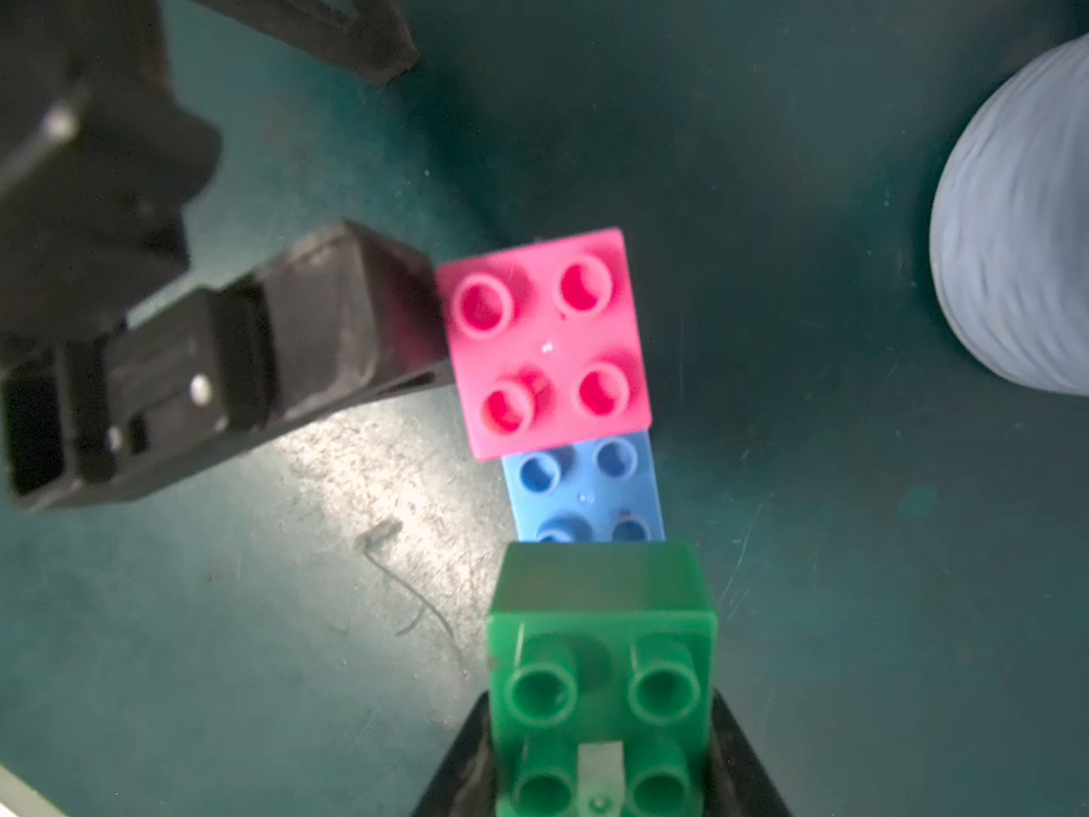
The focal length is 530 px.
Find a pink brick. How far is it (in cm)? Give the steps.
Position in the image: (539, 308)
Edge pixels: (454, 364), (637, 327)
Apparent size = sqrt((637 - 454)^2 + (364 - 327)^2) = 187 px
True size ≈ 3.3 cm
Distance from the camera = focal length * true size / apparent size = 530 * 3.3 / 187 = 9.4 cm
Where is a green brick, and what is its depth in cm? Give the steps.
Position in the image: (601, 626)
Edge pixels: (491, 722), (709, 722)
Apparent size = 709 - 491 = 218 px
True size ≈ 2.9 cm
Distance from the camera = focal length * true size / apparent size = 530 * 2.9 / 218 = 7.1 cm
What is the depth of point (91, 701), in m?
0.216
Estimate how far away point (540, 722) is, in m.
0.067
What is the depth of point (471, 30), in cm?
17.2
